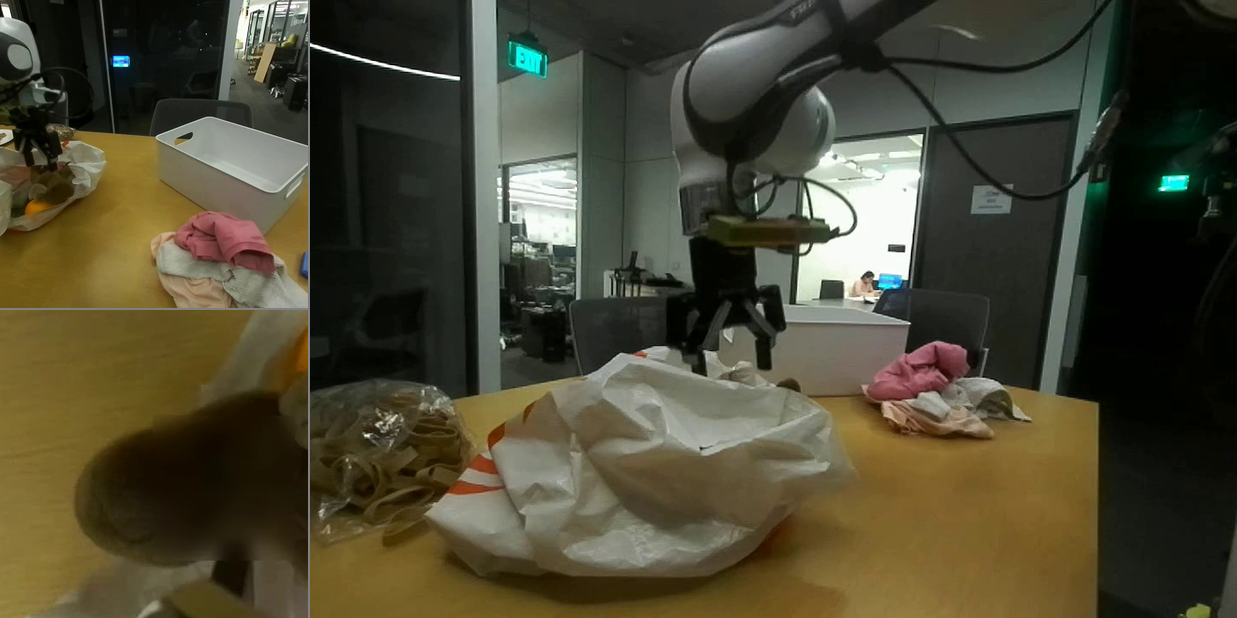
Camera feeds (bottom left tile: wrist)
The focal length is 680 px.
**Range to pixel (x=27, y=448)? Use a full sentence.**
In this image, the depth of pixel (x=27, y=448) is roughly 32.7 cm.

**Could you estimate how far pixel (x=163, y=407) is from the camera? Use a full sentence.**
The distance between the lens and pixel (x=163, y=407) is 30.5 cm.

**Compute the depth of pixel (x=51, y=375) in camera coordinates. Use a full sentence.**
The picture puts pixel (x=51, y=375) at a depth of 31.7 cm.

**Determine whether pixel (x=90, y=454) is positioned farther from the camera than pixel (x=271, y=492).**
Yes

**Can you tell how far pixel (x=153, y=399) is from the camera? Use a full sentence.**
Looking through the camera, pixel (x=153, y=399) is about 30.5 cm away.

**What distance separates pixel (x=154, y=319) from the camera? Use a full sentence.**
In this image, the depth of pixel (x=154, y=319) is roughly 29.9 cm.

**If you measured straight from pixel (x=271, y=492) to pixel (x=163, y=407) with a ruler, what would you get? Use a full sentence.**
The direct distance between pixel (x=271, y=492) and pixel (x=163, y=407) works out to 9.8 cm.

